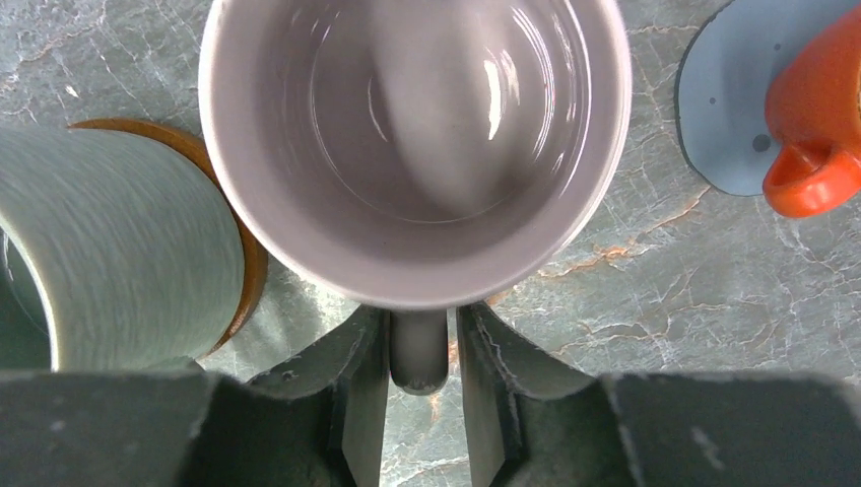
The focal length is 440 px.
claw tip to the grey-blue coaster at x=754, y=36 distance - 0.160 metres
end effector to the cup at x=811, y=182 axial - 0.014 metres
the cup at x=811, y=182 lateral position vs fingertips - right by 0.114 metres
